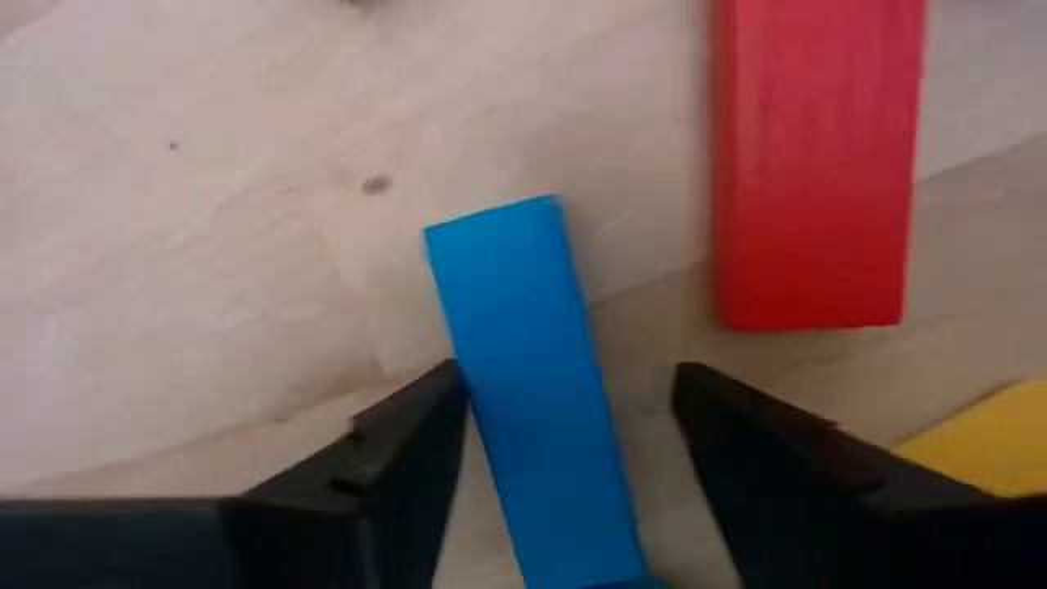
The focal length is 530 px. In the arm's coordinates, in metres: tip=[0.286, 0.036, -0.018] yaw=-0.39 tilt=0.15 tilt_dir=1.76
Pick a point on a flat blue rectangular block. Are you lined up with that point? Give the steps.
Flat blue rectangular block: pixel (535, 393)
Where the gripper would land: (577, 392)
Error right in the image ≈ -0.007 m
Error up in the image ≈ 0.009 m
Image right, in the arm's axes = (cos(yaw), sin(yaw)) = (cos(-0.39), sin(-0.39)) = (0.925, -0.380)
Image up, in the arm's axes = (-sin(yaw), cos(yaw)) = (0.380, 0.925)
Move = error right × image right + error up × image up = -0.007 × (0.925, -0.380) + 0.009 × (0.380, 0.925) = (-0.003, 0.011) m
Target = tip + move = (0.286, 0.036) + (-0.003, 0.011) = (0.283, 0.047) m
Distance to move = √((-0.003)² + 0.011²) = 0.011 m
Lined up (within 0.02 m)? 0.011 < 0.02, so yes
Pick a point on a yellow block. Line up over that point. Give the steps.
Yellow block: pixel (982, 458)
Where the gripper would land: (577, 392)
Error right in the image ≈ 0.071 m
Error up in the image ≈ -0.004 m
Image right, in the arm's axes = (cos(yaw), sin(yaw)) = (cos(-0.39), sin(-0.39)) = (0.925, -0.380)
Image up, in the arm's axes = (-sin(yaw), cos(yaw)) = (0.380, 0.925)
Move = error right × image right + error up × image up = 0.071 × (0.925, -0.380) + (-0.004) × (0.380, 0.925) = (0.064, -0.031) m
Target = tip + move = (0.286, 0.036) + (0.064, -0.031) = (0.350, 0.005) m
Distance to move = √(0.064² + (-0.031)²) = 0.071 m
Lined up before the move (within 0.02 m)? 0.071 ≥ 0.02, so no
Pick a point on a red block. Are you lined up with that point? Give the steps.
Red block: pixel (812, 156)
Where the gripper would land: (577, 392)
Error right in the image ≈ 0.033 m
Error up in the image ≈ 0.047 m
Image right, in the arm's axes = (cos(yaw), sin(yaw)) = (cos(-0.39), sin(-0.39)) = (0.925, -0.380)
Image up, in the arm's axes = (-sin(yaw), cos(yaw)) = (0.380, 0.925)
Move = error right × image right + error up × image up = 0.033 × (0.925, -0.380) + 0.047 × (0.380, 0.925) = (0.048, 0.031) m
Target = tip + move = (0.286, 0.036) + (0.048, 0.031) = (0.334, 0.067) m
Distance to move = √(0.048² + 0.031²) = 0.057 m
Lined up (within 0.02 m)? 0.057 ≥ 0.02, so no
